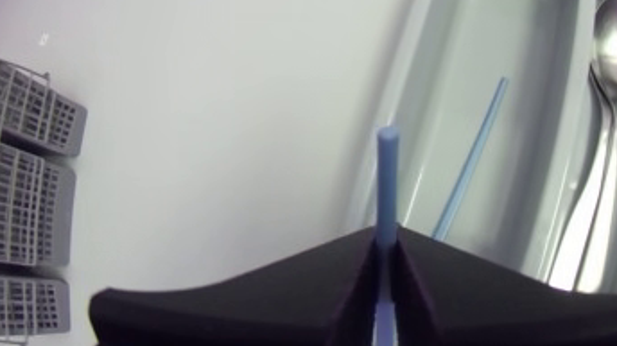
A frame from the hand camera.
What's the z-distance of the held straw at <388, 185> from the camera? 8.9 centimeters.
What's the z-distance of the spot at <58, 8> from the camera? 42.7 centimeters.
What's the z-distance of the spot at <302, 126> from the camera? 25.9 centimeters.
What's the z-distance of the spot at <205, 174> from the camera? 28.0 centimeters.
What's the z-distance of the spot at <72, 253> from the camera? 32.1 centimeters.
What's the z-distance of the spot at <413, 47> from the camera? 18.4 centimeters.
